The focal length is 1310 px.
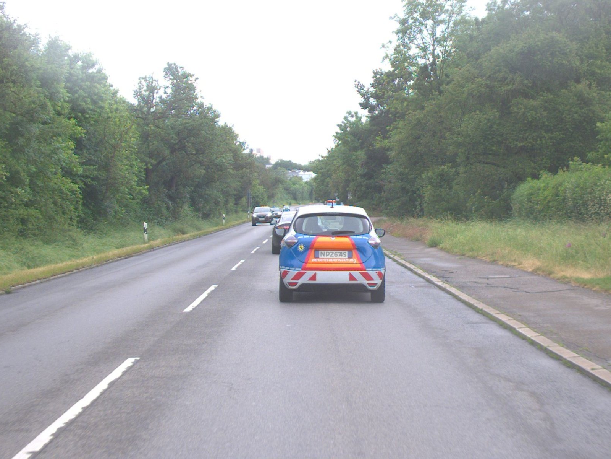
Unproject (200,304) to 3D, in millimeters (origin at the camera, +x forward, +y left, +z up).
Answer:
(20104, 1609, -1144)

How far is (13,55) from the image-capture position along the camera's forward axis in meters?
36.3

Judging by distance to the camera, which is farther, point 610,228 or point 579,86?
point 579,86

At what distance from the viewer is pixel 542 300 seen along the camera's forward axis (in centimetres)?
1994

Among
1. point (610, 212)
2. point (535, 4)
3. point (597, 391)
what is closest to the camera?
point (597, 391)

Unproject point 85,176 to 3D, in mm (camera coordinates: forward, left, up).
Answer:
(58537, 9826, 2348)

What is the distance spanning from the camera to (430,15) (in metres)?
75.4

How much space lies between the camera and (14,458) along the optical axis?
7.99 metres

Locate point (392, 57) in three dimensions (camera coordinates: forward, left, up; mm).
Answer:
(75821, -5032, 9900)

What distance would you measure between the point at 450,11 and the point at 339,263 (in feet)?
189

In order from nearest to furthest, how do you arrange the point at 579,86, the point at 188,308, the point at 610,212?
the point at 188,308 → the point at 610,212 → the point at 579,86

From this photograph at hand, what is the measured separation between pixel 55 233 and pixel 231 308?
2894 centimetres

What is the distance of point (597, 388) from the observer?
11.1 metres

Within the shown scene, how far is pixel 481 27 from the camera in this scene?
7675 centimetres

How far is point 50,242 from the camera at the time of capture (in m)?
45.3

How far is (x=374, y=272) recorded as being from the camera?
64.9 feet

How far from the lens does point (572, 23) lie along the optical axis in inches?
2117

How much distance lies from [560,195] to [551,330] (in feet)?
92.1

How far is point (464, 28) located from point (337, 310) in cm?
6030

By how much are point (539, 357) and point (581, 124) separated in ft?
124

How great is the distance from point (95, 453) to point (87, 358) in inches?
215

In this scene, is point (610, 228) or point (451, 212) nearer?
point (610, 228)

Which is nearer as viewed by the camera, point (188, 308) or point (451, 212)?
point (188, 308)
